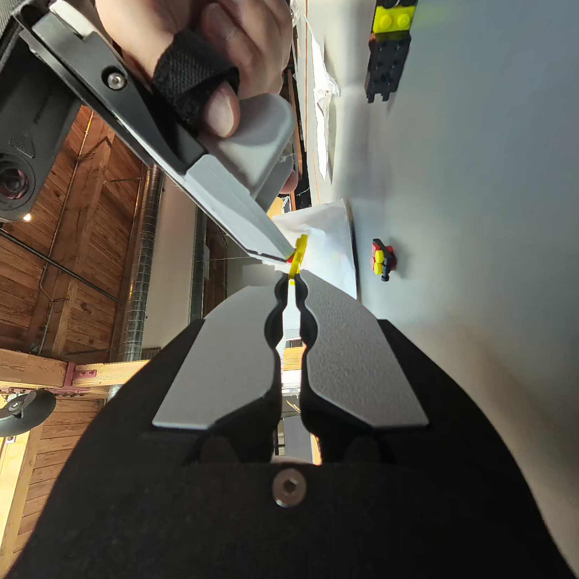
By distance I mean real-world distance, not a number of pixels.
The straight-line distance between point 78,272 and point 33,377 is four feet.
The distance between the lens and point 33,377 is seven feet.
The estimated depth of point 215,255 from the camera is sixteen feet.
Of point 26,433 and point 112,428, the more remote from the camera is point 26,433.
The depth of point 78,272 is ten feet.
